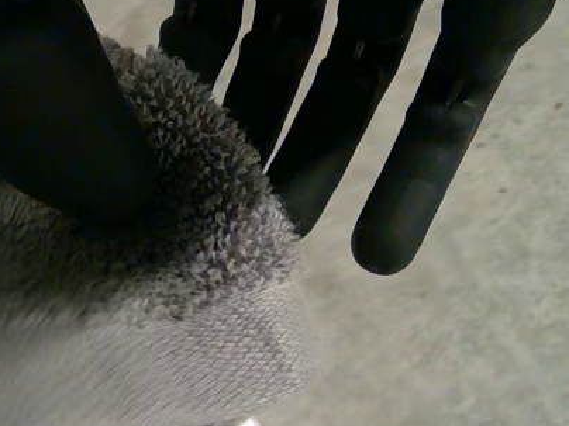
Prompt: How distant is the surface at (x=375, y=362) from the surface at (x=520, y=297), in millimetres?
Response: 165 millimeters

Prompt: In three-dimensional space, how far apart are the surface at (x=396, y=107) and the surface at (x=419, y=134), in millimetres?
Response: 490 millimeters

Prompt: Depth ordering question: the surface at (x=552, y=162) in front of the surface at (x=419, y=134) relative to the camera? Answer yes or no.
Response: No

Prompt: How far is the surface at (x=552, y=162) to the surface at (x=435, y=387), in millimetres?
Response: 262 millimeters

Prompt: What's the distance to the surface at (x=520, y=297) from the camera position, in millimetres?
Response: 597 millimeters

